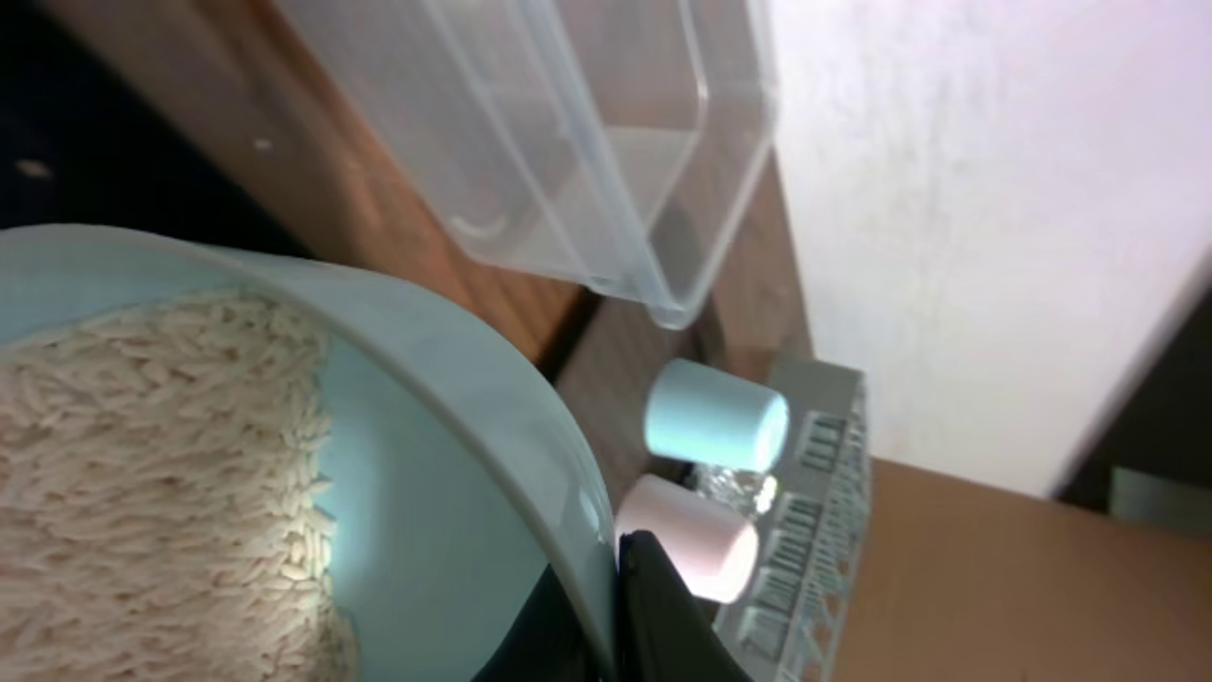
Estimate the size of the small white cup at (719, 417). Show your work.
True span ~ 10.0 cm
Edge pixels: (647, 403), (787, 431)
Apparent span = sqrt((787 - 647)**2 + (431 - 403)**2) = 143 px
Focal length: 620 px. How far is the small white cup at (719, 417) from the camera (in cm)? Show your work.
Distance from the camera = focal length * true span / apparent span = 620 * 10.0 / 143 = 43.4 cm
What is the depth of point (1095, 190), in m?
0.500
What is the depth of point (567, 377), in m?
0.346
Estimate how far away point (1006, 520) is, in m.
1.053
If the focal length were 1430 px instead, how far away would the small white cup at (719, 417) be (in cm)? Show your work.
Distance from the camera = focal length * true span / apparent span = 1430 * 10.0 / 143 = 100.0 cm
